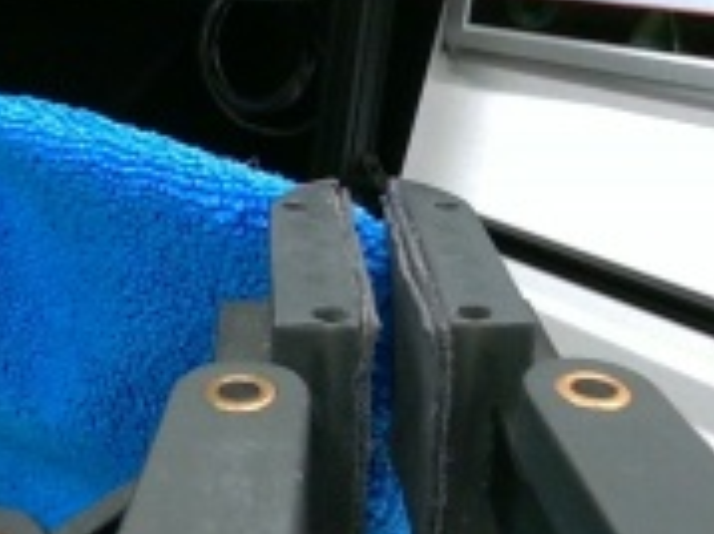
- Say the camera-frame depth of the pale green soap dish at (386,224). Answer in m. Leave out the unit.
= no pale green soap dish visible
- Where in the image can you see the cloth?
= (85,320)
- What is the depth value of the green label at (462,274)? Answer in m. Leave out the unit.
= not found
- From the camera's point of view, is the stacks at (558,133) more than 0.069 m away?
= stacks not found
